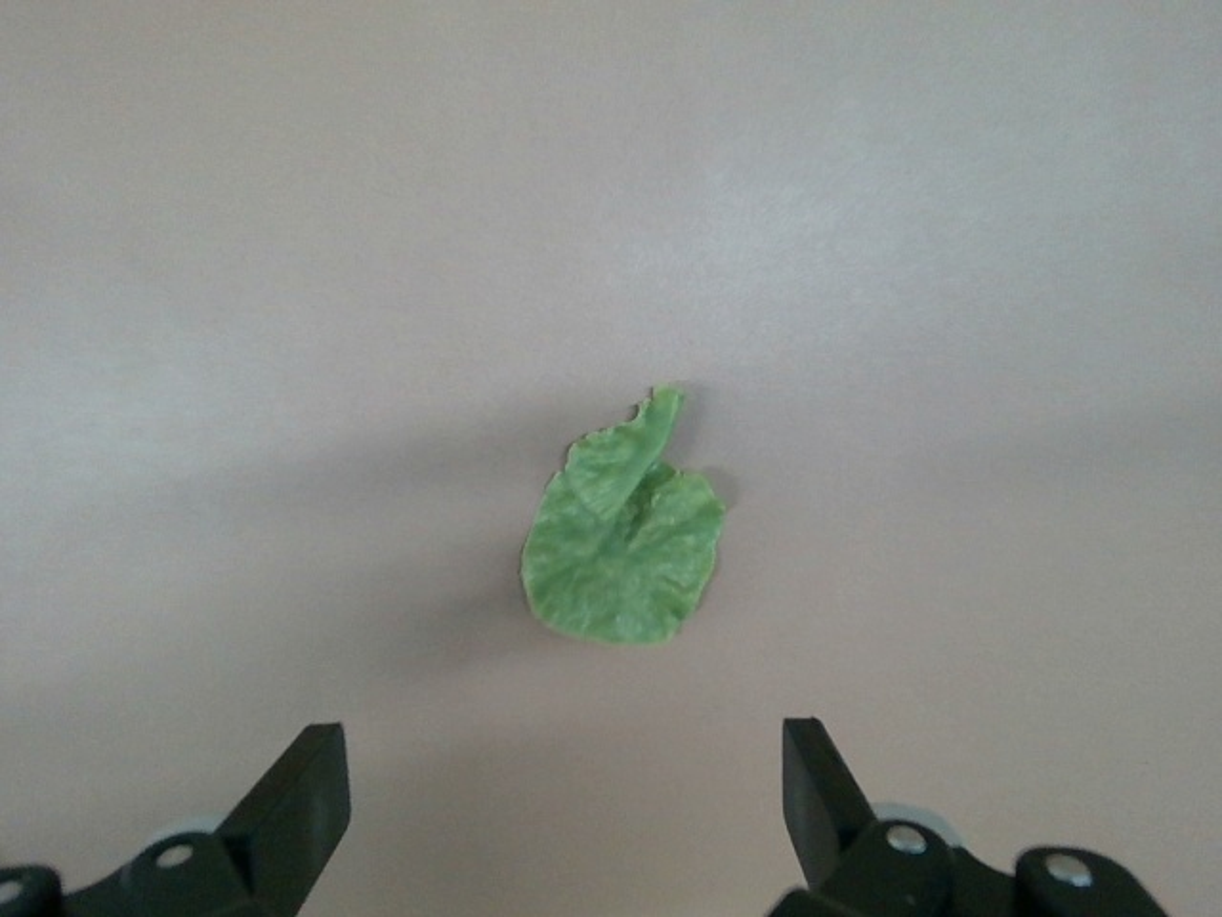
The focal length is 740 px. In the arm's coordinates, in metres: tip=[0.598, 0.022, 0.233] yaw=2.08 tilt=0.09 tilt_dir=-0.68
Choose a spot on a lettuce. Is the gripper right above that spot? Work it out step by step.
Lettuce: pixel (627, 541)
Spot straight below the gripper: (629, 507)
Error right in the image: about -0.001 m
Error up in the image: about -0.019 m
Image right, in the arm's axes = (cos(yaw), sin(yaw)) = (cos(2.08), sin(2.08)) = (-0.487, 0.873)
Image up, in the arm's axes = (-sin(yaw), cos(yaw)) = (-0.873, -0.487)
Move = error right * image right + error up * image up = -0.001 * (-0.487, 0.873) + (-0.019) * (-0.873, -0.487) = (0.017, 0.008) m
New position = tip + move = (0.598, 0.022) + (0.017, 0.008) = (0.615, 0.030) m
Length of the move = sqrt(0.017^2 + 0.008^2) = 0.019 m
Lined up (within 0.02 m)? 0.019 < 0.02, so yes
